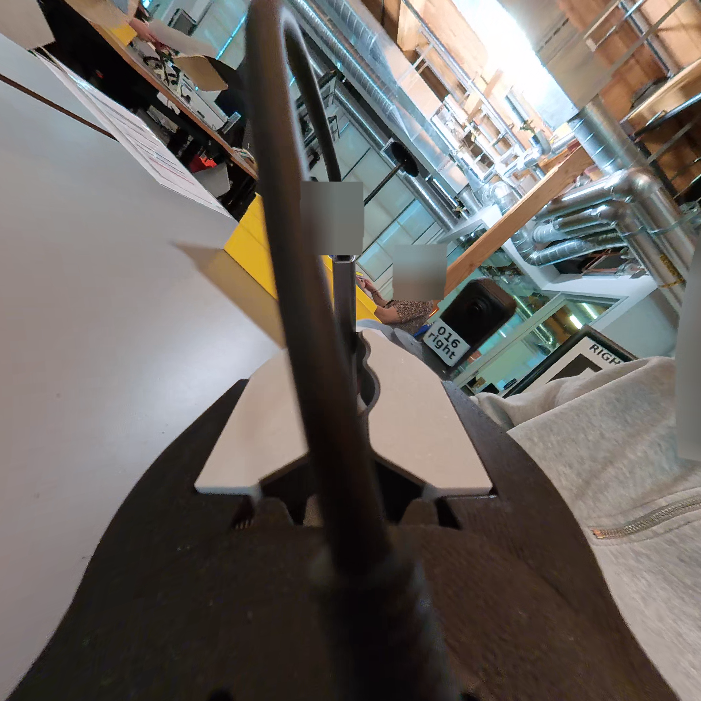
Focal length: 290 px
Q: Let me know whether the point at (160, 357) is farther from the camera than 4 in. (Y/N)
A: Y
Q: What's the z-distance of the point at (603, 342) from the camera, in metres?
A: approx. 0.789 m
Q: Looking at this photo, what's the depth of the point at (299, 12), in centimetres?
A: approx. 445.3 cm
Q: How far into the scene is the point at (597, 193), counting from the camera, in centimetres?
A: approx. 218.5 cm
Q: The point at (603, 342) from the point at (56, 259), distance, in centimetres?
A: approx. 105.8 cm
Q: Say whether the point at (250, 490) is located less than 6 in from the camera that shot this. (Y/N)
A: Y
